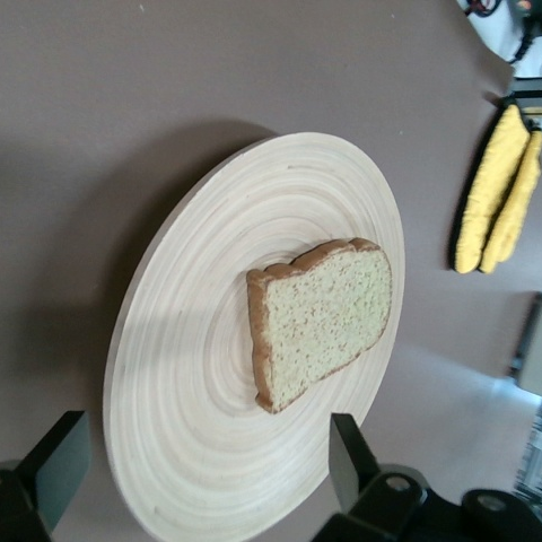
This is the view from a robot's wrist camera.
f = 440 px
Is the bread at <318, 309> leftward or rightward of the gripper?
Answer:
right
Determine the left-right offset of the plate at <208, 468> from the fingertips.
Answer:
left: 0.4 inches
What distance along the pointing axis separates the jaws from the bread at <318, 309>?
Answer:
approximately 7.1 inches
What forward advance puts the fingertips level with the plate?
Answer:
approximately 5.6 inches
